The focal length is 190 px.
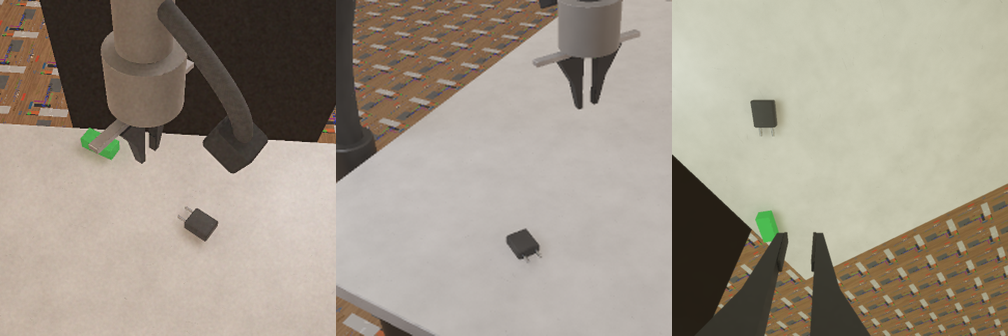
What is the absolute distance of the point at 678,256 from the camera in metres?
0.537

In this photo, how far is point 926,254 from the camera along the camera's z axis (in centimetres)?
150.7

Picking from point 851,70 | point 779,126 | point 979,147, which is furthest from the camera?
point 979,147

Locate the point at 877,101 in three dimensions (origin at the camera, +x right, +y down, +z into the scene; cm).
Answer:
(5.7, -10.3, 30.5)

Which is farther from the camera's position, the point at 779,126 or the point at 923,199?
the point at 923,199

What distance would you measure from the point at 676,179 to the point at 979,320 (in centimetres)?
268.0

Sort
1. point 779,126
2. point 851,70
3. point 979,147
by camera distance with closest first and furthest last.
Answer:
1. point 851,70
2. point 779,126
3. point 979,147

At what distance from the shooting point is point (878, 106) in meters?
0.309

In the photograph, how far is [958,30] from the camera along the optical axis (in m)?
0.278

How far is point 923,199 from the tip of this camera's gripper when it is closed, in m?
0.336

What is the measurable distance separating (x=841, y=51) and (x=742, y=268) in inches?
63.79

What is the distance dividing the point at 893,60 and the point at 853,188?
214 millimetres

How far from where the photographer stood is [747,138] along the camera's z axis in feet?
1.005

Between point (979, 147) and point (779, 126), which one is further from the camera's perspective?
point (979, 147)

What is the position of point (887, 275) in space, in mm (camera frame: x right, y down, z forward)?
(371, 839, 1565)

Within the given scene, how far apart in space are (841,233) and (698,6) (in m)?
0.423

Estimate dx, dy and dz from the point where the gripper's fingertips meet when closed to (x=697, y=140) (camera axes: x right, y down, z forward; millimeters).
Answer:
(-209, -85, 186)

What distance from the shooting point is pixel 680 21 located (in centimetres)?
23.6

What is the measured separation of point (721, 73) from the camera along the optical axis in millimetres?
265

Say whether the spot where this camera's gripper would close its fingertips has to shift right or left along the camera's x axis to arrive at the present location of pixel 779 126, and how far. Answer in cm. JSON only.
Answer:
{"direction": "left", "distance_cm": 7.3}

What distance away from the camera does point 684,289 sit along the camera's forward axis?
1.670 feet

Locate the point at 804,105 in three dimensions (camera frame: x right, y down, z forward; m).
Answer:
(-0.056, -0.096, 0.295)

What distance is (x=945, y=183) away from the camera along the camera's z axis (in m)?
0.382

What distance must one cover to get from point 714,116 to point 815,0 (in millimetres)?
213

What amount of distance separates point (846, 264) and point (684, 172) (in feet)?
4.029
